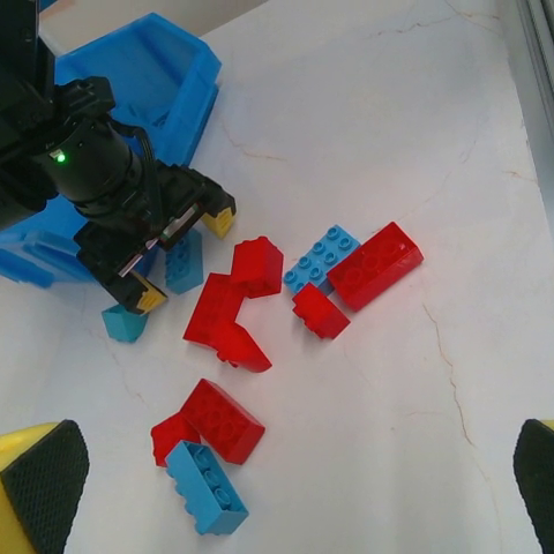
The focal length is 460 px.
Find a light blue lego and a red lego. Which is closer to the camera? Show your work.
Light blue lego: pixel (217, 510), depth: about 28.9 cm
Red lego: pixel (389, 254), depth: about 32.4 cm
Compare the depths: 28.9 < 32.4
Closer: light blue lego
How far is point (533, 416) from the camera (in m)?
0.255
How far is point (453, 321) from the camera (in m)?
0.302
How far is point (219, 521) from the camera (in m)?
0.290
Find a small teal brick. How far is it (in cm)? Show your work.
Position in the image: (184, 260)
Edges: (166, 262), (201, 260)
Size in pixels = sqrt((201 - 166)^2 + (262 - 260)^2) = 35 px
Physical size: about 3.6 cm
Distance from the camera = focal length * physical size / size in pixels = 460 * 3.6 / 35 = 47.3 cm
